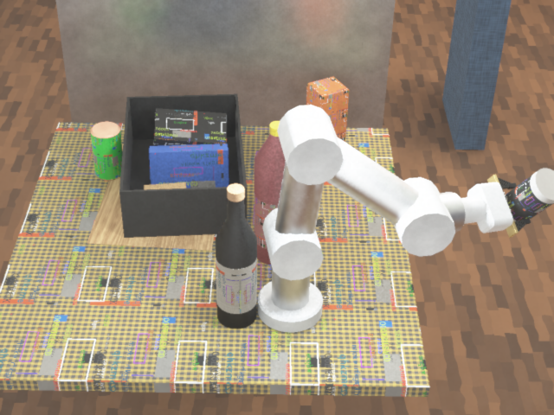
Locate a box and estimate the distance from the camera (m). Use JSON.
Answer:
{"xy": [190, 165], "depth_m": 2.114}

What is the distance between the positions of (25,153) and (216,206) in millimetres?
1728

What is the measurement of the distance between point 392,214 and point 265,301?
33.2cm

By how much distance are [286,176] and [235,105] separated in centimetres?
64.0

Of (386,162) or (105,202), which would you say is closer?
(105,202)

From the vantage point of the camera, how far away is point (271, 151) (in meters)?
1.811

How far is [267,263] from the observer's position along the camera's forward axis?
6.416 feet

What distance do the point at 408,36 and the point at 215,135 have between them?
236.2 centimetres

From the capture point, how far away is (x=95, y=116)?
8.440 ft

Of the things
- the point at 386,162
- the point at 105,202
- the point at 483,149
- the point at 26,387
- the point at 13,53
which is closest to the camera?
the point at 26,387

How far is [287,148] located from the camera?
5.173 ft

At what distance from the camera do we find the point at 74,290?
1884 mm

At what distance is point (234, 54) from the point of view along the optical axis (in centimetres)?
245.8

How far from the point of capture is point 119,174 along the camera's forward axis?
2.178 meters

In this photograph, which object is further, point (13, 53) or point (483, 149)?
point (13, 53)

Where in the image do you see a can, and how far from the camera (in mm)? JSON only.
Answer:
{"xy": [106, 150], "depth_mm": 2126}

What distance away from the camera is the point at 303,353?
175.9 cm

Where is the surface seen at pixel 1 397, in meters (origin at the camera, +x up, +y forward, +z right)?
(-0.512, 2.574, -0.743)

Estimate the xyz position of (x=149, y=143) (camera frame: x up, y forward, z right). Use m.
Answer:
(0.153, 2.298, -0.307)
